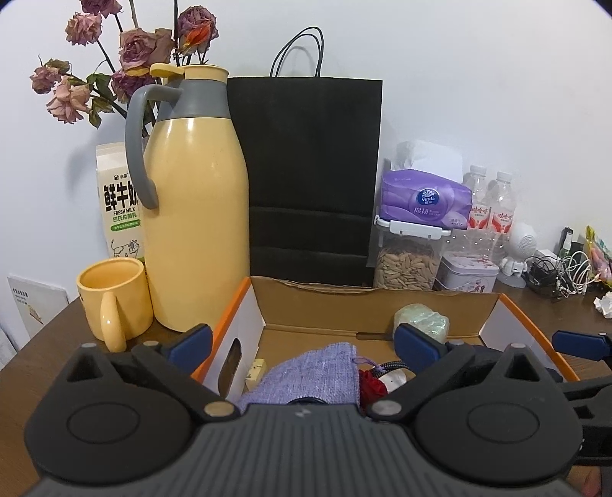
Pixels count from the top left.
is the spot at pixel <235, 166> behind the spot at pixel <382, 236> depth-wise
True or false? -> false
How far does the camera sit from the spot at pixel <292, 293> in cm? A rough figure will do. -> 33
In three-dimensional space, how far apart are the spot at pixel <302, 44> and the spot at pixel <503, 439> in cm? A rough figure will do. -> 57
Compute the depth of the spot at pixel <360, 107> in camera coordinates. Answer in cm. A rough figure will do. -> 36
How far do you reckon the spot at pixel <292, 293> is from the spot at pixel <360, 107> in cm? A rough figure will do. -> 27
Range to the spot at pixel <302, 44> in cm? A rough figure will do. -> 42
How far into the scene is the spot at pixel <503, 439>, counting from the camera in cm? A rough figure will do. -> 4
